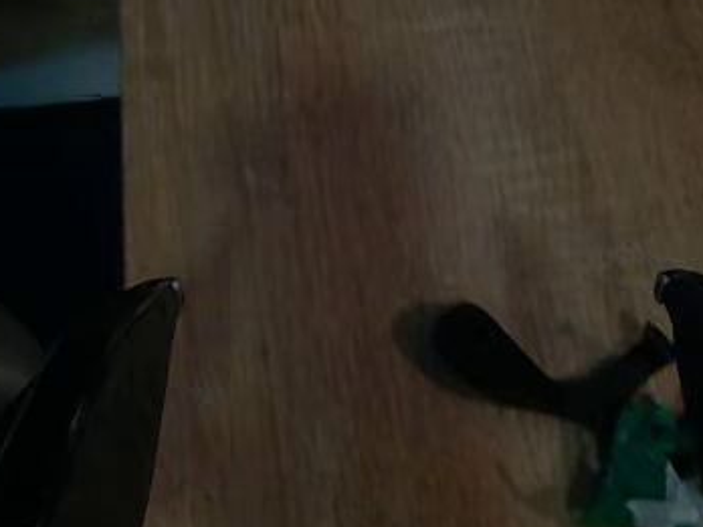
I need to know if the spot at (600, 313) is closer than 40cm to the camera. Yes
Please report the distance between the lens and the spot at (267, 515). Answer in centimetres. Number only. 18.8
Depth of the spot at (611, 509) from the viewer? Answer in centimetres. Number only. 19.3
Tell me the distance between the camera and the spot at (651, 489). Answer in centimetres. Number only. 19.2
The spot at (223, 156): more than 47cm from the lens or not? No
